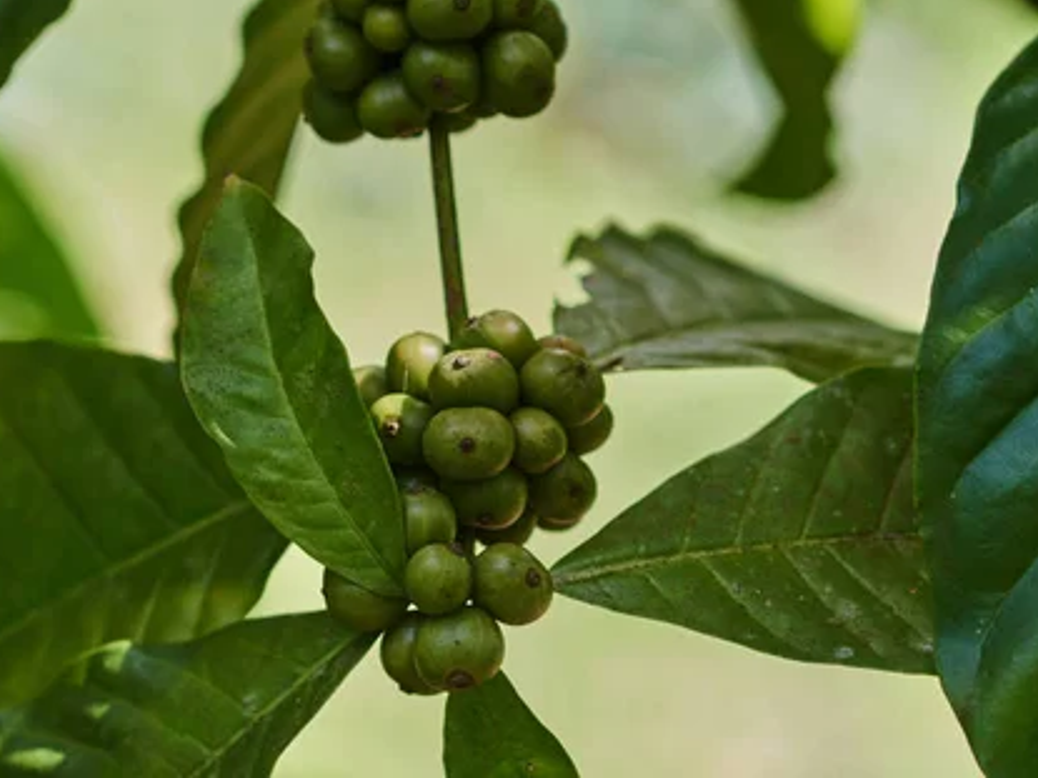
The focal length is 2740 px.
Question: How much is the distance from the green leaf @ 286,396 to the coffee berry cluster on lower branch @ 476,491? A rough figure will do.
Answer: 1 in.

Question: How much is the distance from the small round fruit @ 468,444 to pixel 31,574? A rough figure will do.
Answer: 4 in.

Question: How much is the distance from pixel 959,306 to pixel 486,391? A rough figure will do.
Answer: 3 in.

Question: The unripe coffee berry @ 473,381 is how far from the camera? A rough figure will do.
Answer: 15 in.

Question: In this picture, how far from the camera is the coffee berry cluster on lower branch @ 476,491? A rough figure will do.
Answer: 15 in.

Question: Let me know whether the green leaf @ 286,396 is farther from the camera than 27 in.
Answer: No.

